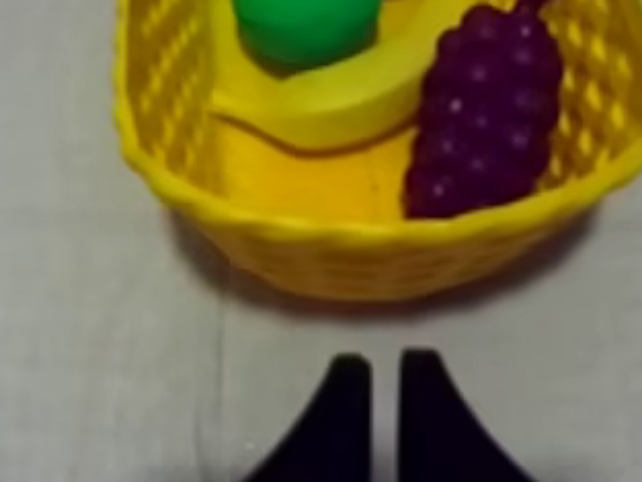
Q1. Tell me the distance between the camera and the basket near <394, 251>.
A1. 224 mm.

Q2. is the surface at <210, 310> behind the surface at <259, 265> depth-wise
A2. Yes.

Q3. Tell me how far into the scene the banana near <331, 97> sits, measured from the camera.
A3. 314 mm.

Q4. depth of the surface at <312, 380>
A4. 303 mm.

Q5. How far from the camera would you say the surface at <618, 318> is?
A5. 311 mm.

